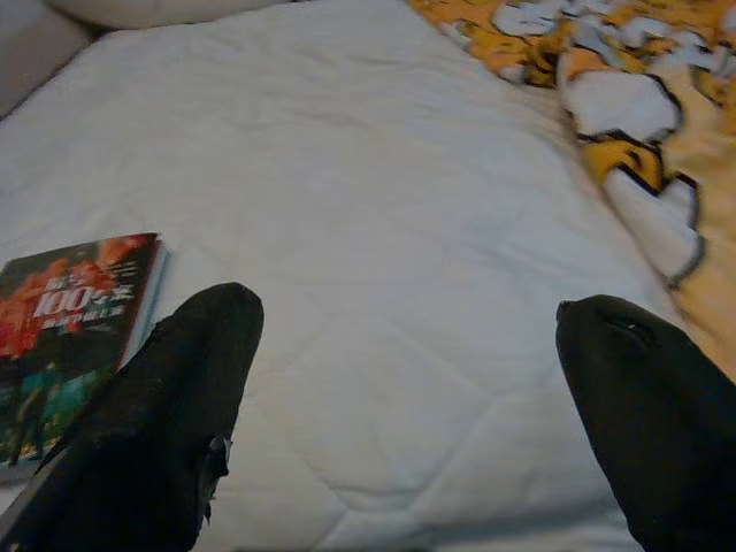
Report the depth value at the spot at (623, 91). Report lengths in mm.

418 mm.

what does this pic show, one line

A gripper's view over a white quilted bed-like surface, with a book on one side and a cartoon-patterned cloth on the other.

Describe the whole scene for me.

A white quilted sheet or pad covers most of the view, with two black gripper fingers reaching in from the bottom corners. A paperback-style book with a red and dark green cover lies at the left. A yellow-orange fabric with white cartoon shapes outlined in black is bunched along the right side.

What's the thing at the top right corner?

It's a yellow-orange fabric, likely a blanket, printed with white cartoon figures.

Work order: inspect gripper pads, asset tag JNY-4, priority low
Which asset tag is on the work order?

JNY-4

